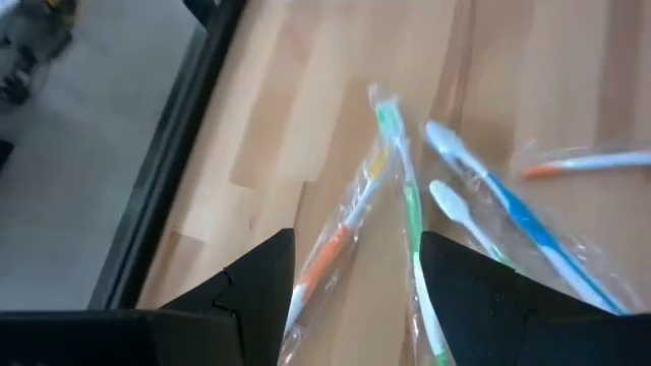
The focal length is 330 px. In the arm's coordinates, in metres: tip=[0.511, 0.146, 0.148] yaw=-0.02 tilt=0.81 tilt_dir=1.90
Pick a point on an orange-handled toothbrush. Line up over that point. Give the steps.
Orange-handled toothbrush: at (331, 249)
Spot straight below the gripper: (409, 284)
Gap right in the image ≈ -0.053 m
Gap up in the image ≈ 0.027 m
Image right, in the arm's axes = (cos(yaw), sin(yaw)) = (cos(-0.02), sin(-0.02)) = (1.000, -0.020)
Image up, in the arm's axes = (-sin(yaw), cos(yaw)) = (0.020, 1.000)
Move = gap right · image right + gap up · image up = -0.053 · (1.000, -0.020) + 0.027 · (0.020, 1.000) = (-0.052, 0.028) m
Target = tip + move = (0.511, 0.146) + (-0.052, 0.028) = (0.459, 0.174) m
Length of the move = √((-0.052)² + 0.028²) = 0.059 m
Lined up to begin with (within 0.02 m)? 0.059 ≥ 0.02, so no
